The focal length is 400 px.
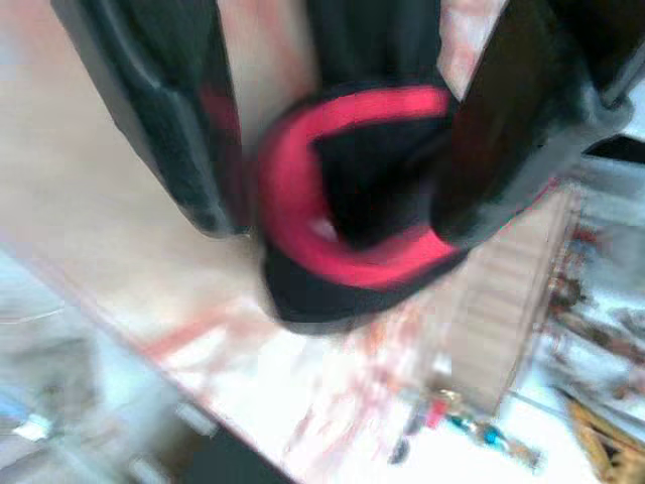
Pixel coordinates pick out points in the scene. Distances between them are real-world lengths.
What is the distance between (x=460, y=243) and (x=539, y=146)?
3.7 centimetres

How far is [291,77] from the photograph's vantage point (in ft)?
0.54

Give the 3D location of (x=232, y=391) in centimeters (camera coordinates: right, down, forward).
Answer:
(-4.8, 7.5, 21.3)

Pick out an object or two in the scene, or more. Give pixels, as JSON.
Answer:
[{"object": "red-trimmed collar", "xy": [343, 203]}]

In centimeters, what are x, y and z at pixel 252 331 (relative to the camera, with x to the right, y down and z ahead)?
(-3.6, 4.1, 20.5)

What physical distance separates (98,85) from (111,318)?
99 millimetres

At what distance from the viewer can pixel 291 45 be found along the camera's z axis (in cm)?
16.1

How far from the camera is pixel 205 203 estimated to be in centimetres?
7.9

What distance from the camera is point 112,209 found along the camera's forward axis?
0.12 meters

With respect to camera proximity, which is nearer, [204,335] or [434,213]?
[434,213]

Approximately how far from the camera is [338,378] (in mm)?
350

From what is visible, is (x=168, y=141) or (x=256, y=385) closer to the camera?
(x=168, y=141)

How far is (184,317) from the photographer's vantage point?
167 mm

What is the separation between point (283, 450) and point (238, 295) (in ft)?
0.56

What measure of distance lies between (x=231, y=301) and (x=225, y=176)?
0.12 meters

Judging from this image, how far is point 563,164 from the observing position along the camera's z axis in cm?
6.6

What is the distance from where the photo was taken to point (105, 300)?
5.16 inches

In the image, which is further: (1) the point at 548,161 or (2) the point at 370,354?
(2) the point at 370,354
